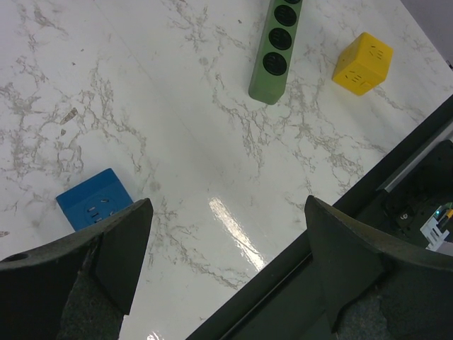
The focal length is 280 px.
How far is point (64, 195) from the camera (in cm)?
26.5
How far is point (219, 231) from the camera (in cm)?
35.7
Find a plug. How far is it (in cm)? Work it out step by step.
Location: (95, 199)
Opposite edges: (66, 215), (121, 185)
Size in the image = √((121 - 66)² + (215 - 185)²) = 63 px
Physical size ≈ 5.8 cm
Depth = focal length · physical size / size in the image = 280 · 5.8 / 63 = 25.8 cm
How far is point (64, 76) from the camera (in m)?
0.345
